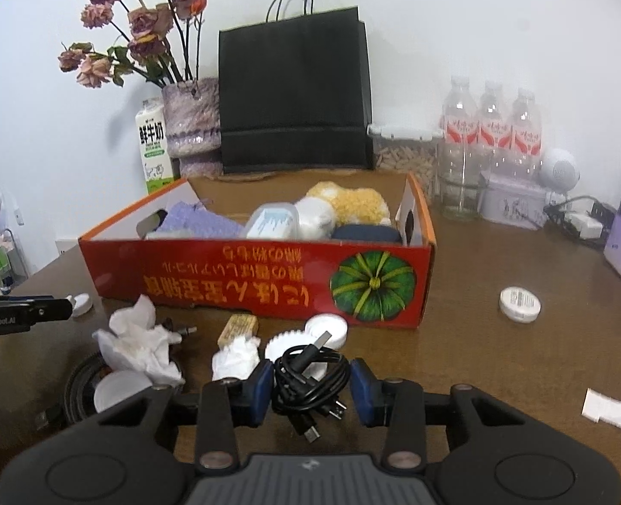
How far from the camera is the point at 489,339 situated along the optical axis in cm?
21.2

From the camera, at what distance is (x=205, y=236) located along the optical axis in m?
0.36

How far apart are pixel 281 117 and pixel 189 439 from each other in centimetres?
47.9

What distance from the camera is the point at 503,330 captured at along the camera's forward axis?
0.720 feet

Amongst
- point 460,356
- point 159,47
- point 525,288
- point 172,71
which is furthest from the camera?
point 172,71

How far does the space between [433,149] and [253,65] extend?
32.4 cm

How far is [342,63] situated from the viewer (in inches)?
16.74

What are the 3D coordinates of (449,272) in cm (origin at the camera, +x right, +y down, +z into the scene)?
(14.2, 1.8, 30.5)

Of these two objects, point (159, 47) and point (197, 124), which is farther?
point (197, 124)

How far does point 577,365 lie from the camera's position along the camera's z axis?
172mm

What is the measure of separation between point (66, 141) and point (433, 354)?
1188 mm

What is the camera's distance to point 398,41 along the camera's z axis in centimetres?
47.6

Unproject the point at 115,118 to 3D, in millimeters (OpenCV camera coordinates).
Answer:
(-535, -389, 715)

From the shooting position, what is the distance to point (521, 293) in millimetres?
246

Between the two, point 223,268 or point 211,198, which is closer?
point 223,268

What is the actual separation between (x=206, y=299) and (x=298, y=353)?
141 millimetres

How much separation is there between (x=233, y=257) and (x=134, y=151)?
2.370ft

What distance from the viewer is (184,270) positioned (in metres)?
0.25

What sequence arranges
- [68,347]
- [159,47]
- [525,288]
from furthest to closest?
[159,47] → [525,288] → [68,347]

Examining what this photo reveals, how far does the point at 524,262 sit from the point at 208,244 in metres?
0.34

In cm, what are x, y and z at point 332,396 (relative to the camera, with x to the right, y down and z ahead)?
(0.9, 5.8, 12.1)

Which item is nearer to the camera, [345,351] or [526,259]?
[345,351]

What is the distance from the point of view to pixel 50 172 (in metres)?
0.89
